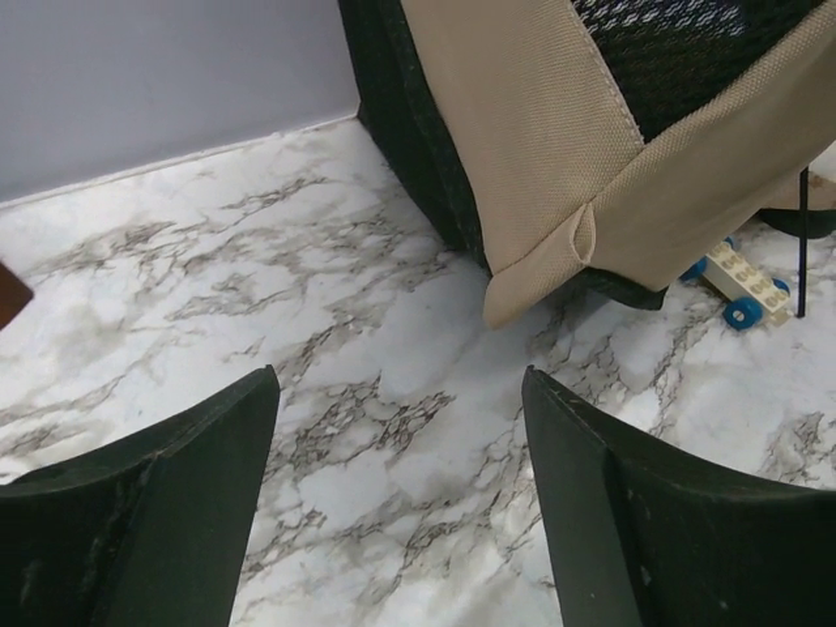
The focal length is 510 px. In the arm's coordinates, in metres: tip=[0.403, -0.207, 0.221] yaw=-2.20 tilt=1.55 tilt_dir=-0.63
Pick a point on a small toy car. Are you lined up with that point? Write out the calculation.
Small toy car: pixel (737, 281)
Going straight down, the gripper lands at: (366, 559)
Gap right in the picture ≈ 0.311 m
Gap up in the picture ≈ 0.230 m
Picture right, in the arm's axes = (cos(yaw), sin(yaw)) = (cos(-2.20), sin(-2.20)) = (-0.589, -0.808)
Picture up, in the arm's axes = (-sin(yaw), cos(yaw)) = (0.808, -0.589)
Move = gap right × picture right + gap up × picture up = 0.311 × (-0.589, -0.808) + 0.230 × (0.808, -0.589) = (0.003, -0.387) m
New position = tip + move = (0.403, -0.207) + (0.003, -0.387) = (0.406, -0.594) m
Length of the move = √(0.003² + (-0.387)²) = 0.387 m
Lined up (within 0.02 m)? 0.387 ≥ 0.02, so no
